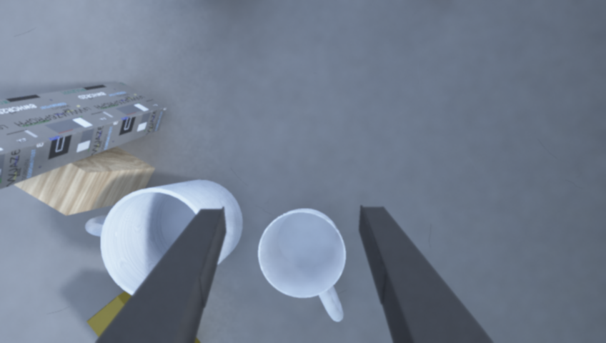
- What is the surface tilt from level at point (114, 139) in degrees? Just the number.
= 90
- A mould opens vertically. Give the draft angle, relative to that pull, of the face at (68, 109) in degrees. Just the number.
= 19
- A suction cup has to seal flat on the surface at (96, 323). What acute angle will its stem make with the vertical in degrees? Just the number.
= 0
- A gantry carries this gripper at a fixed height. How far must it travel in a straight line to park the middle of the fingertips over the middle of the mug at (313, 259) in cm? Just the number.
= 7
